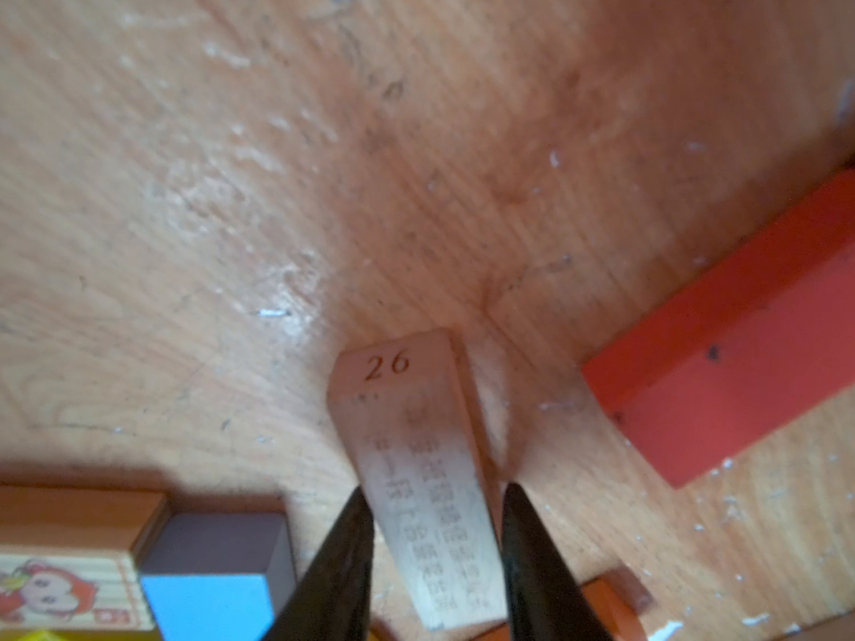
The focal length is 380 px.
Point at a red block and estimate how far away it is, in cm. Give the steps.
Pixel: (839, 287)
Endpoints: (737, 250), (832, 395)
Size in the image = sqrt((832 - 737)^2 + (395 - 250)^2) = 173 px
Actual size ≈ 3.3 cm
Distance from the camera = focal length * actual size / size in the image = 380 * 3.3 / 173 = 7.2 cm
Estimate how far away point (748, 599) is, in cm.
12.7
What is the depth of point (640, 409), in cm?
7.5
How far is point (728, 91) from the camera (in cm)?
6.6
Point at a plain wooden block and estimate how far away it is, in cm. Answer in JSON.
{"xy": [393, 392], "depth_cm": 7.1}
